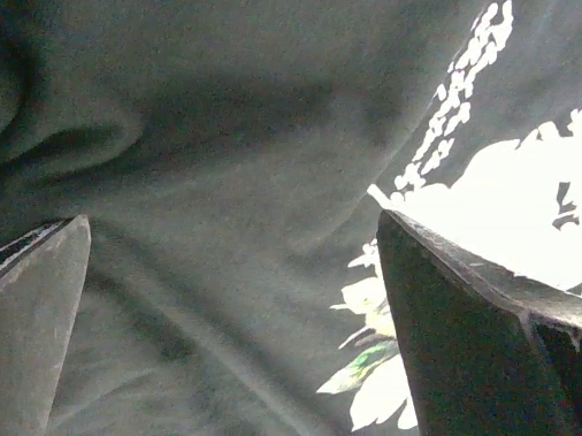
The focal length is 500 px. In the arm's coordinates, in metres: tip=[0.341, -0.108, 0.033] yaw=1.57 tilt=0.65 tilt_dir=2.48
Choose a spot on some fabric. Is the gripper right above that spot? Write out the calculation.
Fabric: pixel (204, 114)
Where the gripper would land: (208, 197)
Gap right in the picture ≈ -0.001 m
Gap up in the picture ≈ 0.029 m
Picture right, in the arm's axes = (cos(yaw), sin(yaw)) = (cos(1.57), sin(1.57)) = (0.001, 1.000)
Picture up, in the arm's axes = (-sin(yaw), cos(yaw)) = (-1.000, 0.001)
Move = gap right × picture right + gap up × picture up = -0.001 × (0.001, 1.000) + 0.029 × (-1.000, 0.001) = (-0.029, -0.001) m
New position = tip + move = (0.341, -0.108) + (-0.029, -0.001) = (0.312, -0.109) m
Length of the move = √((-0.029)² + (-0.001)²) = 0.029 m
Lined up (within 0.02 m)? 0.029 ≥ 0.02, so no
